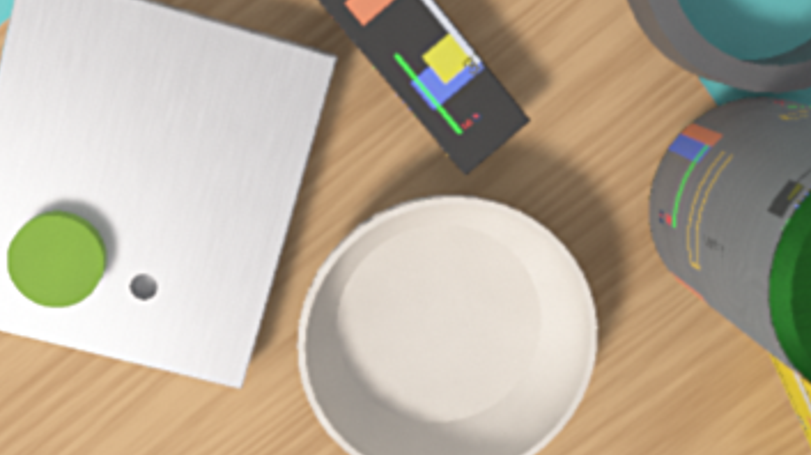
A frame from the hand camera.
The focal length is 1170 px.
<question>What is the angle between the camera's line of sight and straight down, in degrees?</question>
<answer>14</answer>
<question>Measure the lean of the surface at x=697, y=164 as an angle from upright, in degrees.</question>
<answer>0</answer>
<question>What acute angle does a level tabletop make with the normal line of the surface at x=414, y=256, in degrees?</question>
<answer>90</answer>
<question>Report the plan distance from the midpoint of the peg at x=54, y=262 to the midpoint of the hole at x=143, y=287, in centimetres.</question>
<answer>2.8</answer>
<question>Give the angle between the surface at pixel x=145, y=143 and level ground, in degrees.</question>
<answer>0</answer>
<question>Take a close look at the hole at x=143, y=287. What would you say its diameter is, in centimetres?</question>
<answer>0.9</answer>
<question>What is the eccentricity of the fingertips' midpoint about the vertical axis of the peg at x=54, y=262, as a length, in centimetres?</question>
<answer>7.3</answer>
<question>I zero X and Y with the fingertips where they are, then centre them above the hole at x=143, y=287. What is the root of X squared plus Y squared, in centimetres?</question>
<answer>5.9</answer>
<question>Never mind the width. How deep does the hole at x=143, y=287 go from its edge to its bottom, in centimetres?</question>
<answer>0.8</answer>
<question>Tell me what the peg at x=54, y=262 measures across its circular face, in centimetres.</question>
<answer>3.0</answer>
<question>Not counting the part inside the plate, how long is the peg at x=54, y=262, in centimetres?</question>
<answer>0.8</answer>
